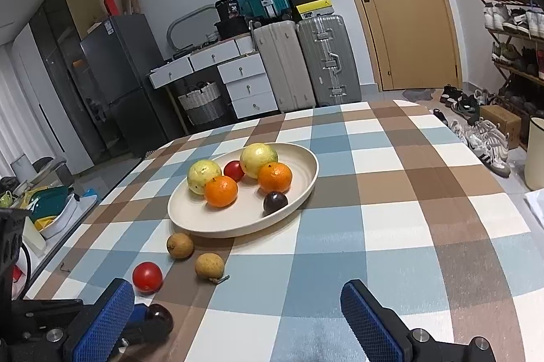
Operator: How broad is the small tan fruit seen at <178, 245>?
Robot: Approximately 29 millimeters
